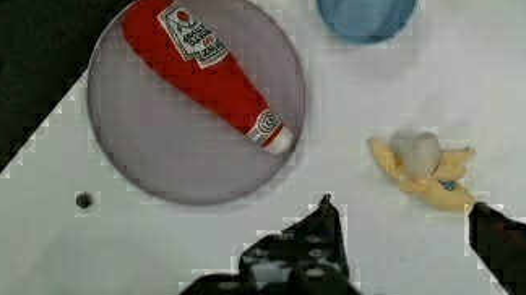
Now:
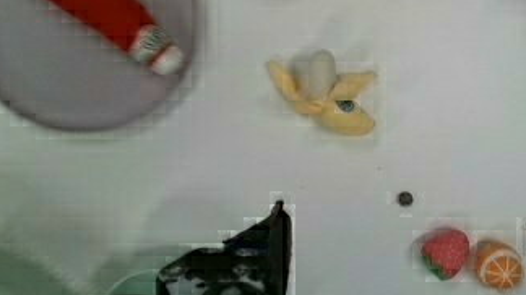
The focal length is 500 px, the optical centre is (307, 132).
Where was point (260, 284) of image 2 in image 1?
on the gripper
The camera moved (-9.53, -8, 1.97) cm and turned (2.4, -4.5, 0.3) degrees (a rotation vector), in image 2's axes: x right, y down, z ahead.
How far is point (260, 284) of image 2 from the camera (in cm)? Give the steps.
In image 1: it moves with the camera, so can't triangulate
Depth ~ 10.8 cm
